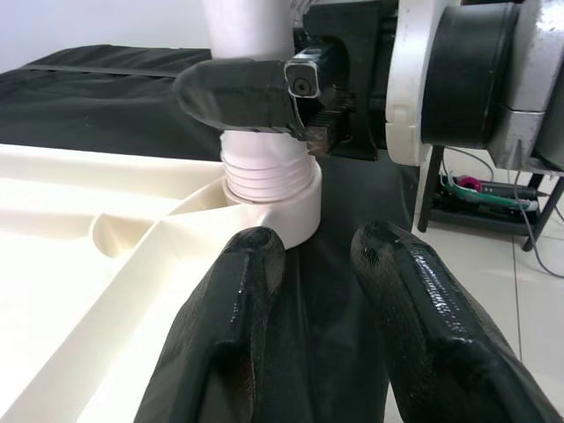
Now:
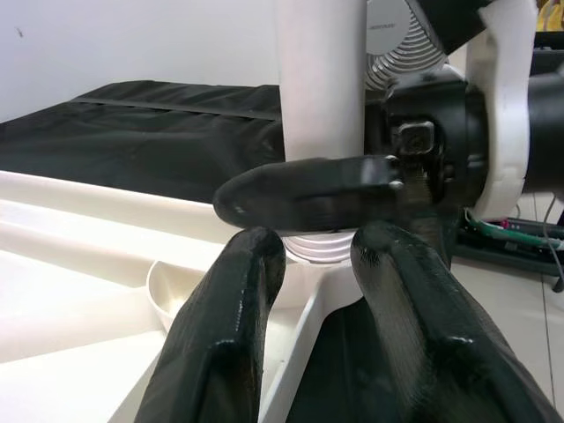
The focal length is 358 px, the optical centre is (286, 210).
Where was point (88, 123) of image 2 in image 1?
[39, 91]
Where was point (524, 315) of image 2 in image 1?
[496, 275]
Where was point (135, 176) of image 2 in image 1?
[88, 144]
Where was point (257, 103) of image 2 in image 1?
hidden
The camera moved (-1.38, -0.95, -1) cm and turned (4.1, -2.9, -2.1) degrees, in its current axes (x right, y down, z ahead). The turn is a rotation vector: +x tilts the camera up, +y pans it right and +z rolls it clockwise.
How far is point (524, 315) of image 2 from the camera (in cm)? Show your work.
In image 1: (496, 275)
Lens distortion: small
Corrected for the turn = (496, 275) rotated by (-4.1, 2.9, 2.1) degrees = (522, 313)
Shift in x = 522 − 524 = -2 px, too small to triangulate
Depth by eye ≈ 85.1 cm
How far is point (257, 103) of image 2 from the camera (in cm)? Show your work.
In image 1: hidden, so can't triangulate
Depth by eye ≈ 44.1 cm
